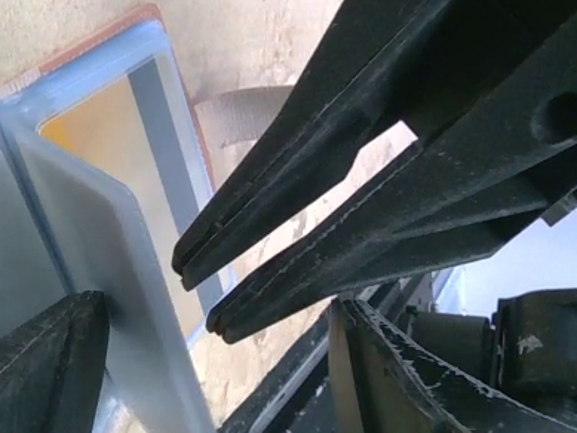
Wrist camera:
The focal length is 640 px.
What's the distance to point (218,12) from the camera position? 248 millimeters, roughly.
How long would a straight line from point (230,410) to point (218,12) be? The distance is about 163 millimeters.
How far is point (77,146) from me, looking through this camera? I'd estimate 175 millimeters.
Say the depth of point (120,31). Roughly 193 millimeters.
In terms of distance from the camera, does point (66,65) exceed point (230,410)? No.
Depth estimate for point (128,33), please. The depth is 195 millimeters.
